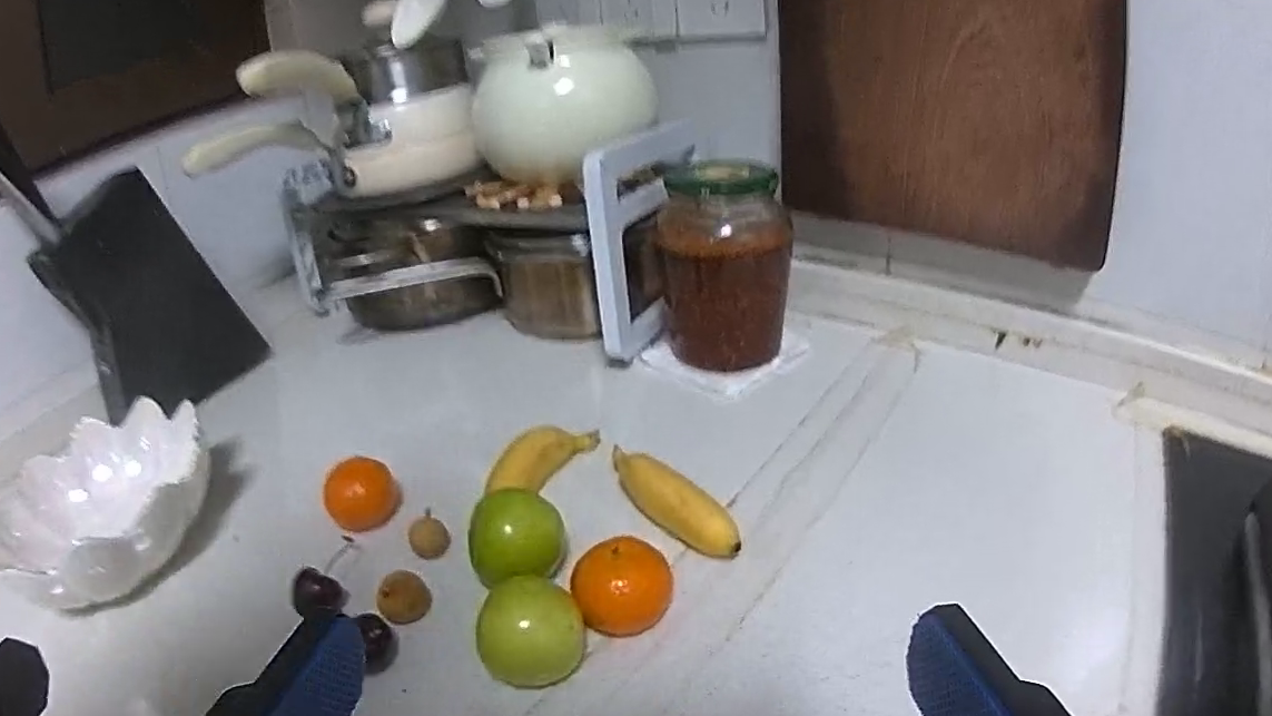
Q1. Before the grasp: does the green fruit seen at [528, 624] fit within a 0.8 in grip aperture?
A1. no

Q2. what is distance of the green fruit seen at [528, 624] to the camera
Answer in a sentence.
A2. The green fruit seen at [528, 624] lies at roughly 10.9 in from the camera.

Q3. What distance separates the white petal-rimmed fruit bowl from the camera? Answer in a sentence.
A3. The depth of the white petal-rimmed fruit bowl is 15.6 in.

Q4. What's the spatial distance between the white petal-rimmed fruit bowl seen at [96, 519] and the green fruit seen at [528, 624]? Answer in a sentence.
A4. The distance separating the white petal-rimmed fruit bowl seen at [96, 519] and the green fruit seen at [528, 624] is roughly 15.0 in.

